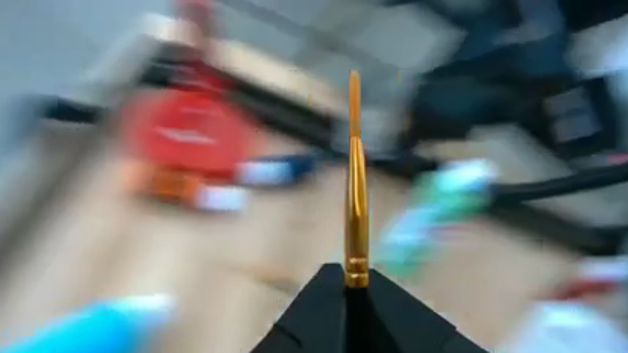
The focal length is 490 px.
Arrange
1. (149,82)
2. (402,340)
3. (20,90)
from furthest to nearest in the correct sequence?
(20,90), (149,82), (402,340)

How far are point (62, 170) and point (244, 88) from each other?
0.286 meters

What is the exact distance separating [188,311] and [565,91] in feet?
1.109

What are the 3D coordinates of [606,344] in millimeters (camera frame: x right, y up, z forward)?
(338, -195, 561)

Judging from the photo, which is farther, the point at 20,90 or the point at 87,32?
the point at 87,32

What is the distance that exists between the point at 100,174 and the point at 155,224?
0.081 m

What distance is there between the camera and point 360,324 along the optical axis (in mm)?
92

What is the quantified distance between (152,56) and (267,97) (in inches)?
6.30

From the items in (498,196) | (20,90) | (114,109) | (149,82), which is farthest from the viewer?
(20,90)

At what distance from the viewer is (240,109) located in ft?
2.106

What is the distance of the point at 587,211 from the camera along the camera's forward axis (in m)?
0.797

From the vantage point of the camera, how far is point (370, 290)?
0.093m

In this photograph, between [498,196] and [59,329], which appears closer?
[59,329]

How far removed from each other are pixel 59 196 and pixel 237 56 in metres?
0.370

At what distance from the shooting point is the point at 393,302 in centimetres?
8.5

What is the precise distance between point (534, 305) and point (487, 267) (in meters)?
0.072

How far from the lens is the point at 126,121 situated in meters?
0.561

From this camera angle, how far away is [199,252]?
0.479 m

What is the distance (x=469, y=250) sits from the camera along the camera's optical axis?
64.0 cm

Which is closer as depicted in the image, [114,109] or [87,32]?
[114,109]

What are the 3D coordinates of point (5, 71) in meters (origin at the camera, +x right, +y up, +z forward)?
(-1.080, 0.365, 1.704)

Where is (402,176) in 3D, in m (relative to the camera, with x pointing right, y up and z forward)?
(0.125, -0.001, 0.699)

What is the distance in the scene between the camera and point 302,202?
585mm
